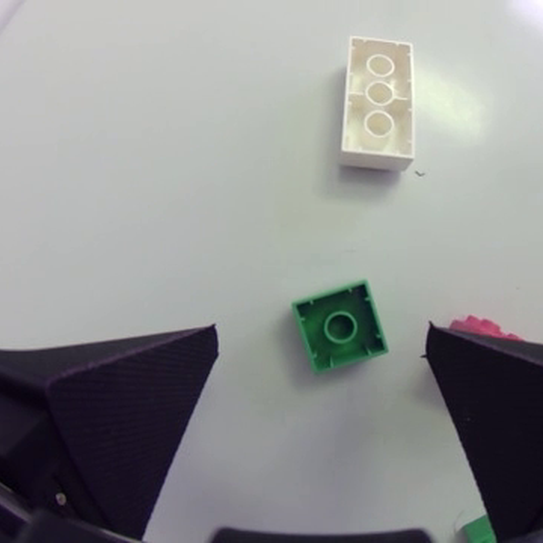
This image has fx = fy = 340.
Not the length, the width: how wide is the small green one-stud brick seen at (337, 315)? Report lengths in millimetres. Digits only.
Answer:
31
